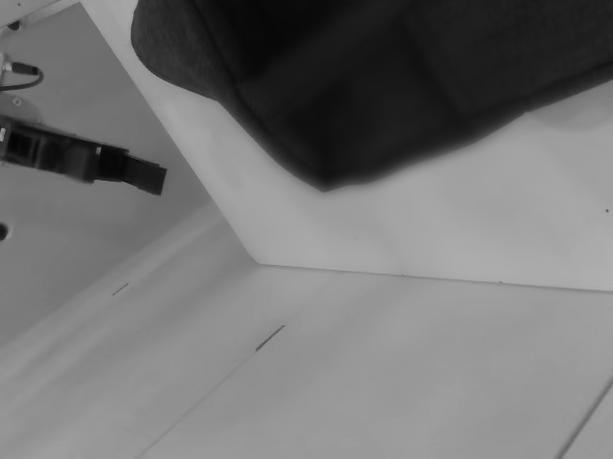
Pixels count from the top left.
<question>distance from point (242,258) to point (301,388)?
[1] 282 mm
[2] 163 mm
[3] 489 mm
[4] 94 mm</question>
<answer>3</answer>
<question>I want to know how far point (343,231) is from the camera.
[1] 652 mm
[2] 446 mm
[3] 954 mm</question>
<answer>1</answer>
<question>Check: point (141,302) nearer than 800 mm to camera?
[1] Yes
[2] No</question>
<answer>2</answer>
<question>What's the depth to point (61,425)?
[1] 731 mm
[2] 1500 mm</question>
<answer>1</answer>
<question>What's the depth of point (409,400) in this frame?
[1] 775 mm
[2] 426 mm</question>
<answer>2</answer>
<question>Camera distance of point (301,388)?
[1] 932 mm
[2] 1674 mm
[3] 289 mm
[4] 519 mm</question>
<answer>4</answer>
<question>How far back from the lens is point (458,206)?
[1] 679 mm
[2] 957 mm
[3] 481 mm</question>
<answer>3</answer>
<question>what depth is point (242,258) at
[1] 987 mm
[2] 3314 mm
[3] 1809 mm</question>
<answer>1</answer>
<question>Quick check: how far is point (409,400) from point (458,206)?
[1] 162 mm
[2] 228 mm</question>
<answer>1</answer>
